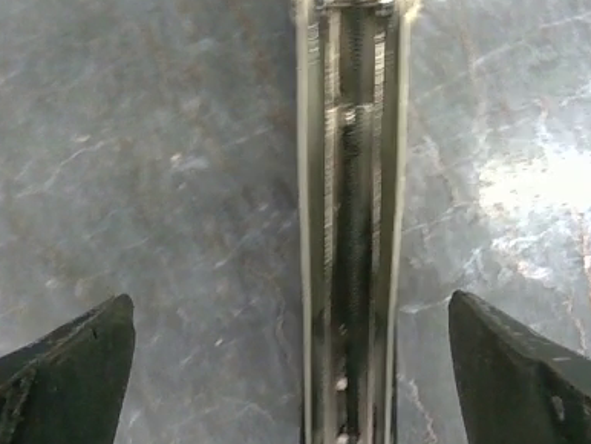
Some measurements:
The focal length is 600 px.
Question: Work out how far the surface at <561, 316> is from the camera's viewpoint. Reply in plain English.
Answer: It's 0.173 m away.

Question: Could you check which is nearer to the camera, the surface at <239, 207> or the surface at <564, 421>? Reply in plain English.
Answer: The surface at <564, 421>, it seems.

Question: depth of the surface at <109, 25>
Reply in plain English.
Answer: It's 0.163 m away.

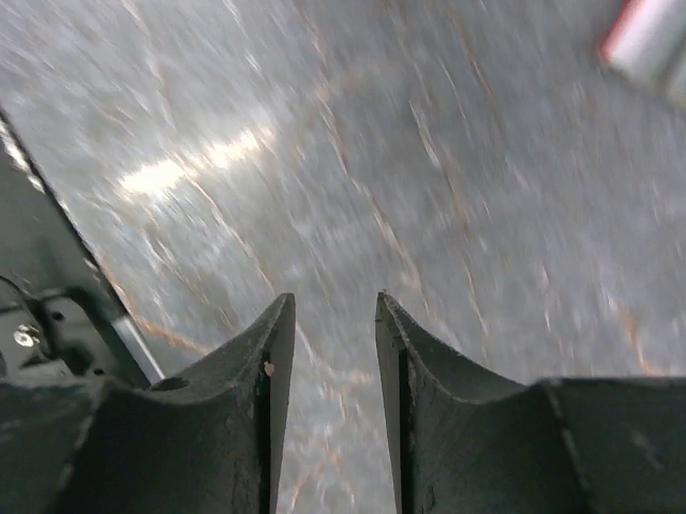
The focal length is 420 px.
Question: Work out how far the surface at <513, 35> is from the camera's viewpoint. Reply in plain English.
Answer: It's 0.178 m away.

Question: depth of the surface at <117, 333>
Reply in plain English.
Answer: It's 0.234 m away.

